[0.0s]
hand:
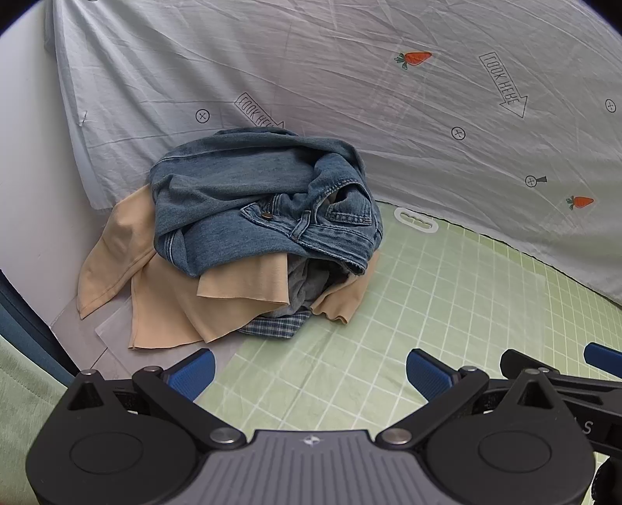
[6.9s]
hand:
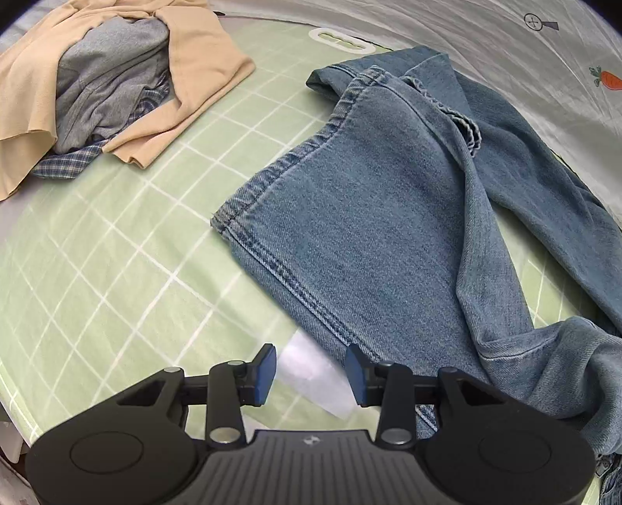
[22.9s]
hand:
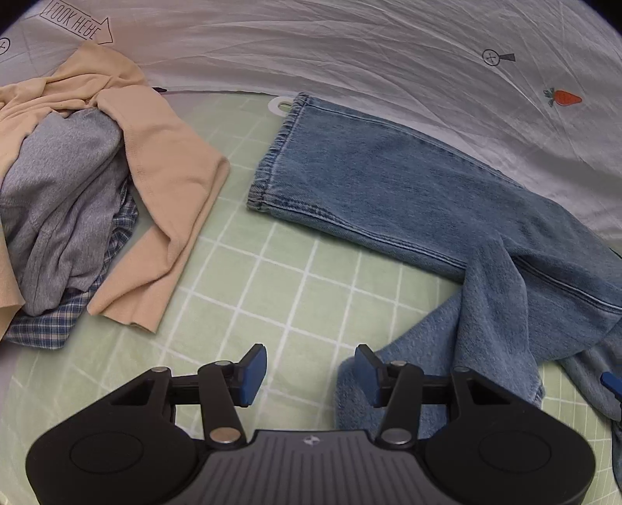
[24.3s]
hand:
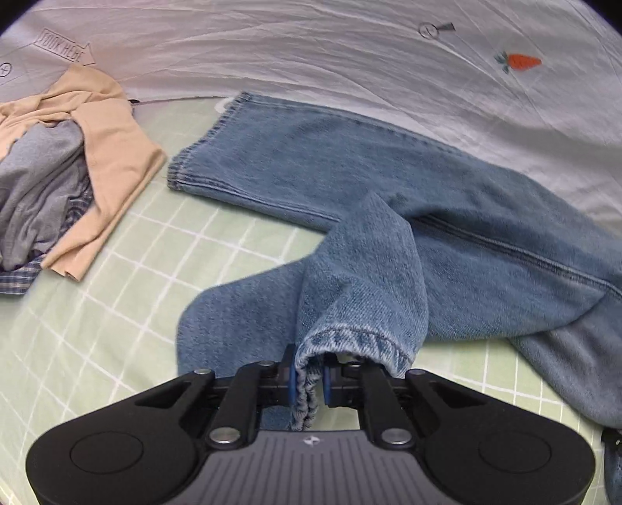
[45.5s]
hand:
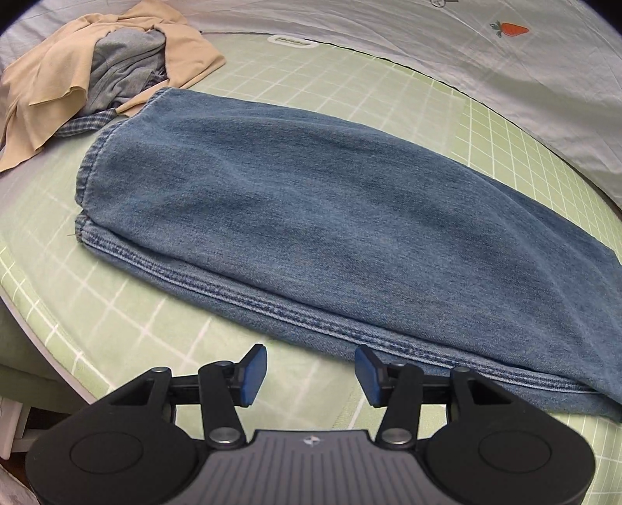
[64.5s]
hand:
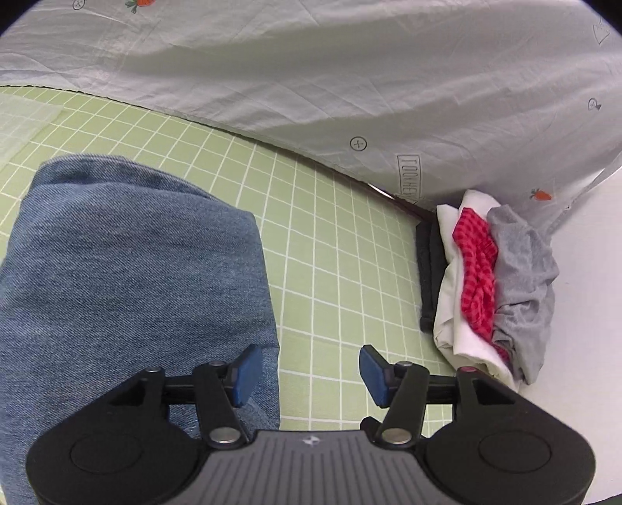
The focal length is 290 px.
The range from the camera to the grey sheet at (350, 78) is 13.7 in.
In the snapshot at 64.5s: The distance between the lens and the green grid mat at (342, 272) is 15.5 in.
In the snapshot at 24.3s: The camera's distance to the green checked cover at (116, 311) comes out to 7.7 in.
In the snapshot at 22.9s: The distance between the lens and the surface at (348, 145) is 11.6 in.
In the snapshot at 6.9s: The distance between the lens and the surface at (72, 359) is 6.1 in.
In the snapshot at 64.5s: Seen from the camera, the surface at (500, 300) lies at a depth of 14.1 in.
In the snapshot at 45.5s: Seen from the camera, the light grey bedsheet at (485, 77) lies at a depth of 14.4 in.
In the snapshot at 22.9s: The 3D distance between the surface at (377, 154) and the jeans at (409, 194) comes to 2.4 in.
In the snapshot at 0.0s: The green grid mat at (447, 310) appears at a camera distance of 16.8 in.
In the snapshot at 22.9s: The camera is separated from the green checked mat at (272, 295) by 8.4 in.
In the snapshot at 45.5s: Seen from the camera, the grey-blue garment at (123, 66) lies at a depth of 9.6 in.
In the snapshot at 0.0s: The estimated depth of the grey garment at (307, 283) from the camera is 15.7 in.
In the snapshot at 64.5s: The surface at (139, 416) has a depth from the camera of 2.4 in.
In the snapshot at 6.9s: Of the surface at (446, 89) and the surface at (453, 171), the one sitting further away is the surface at (446, 89).
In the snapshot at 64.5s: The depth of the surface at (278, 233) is 14.4 in.
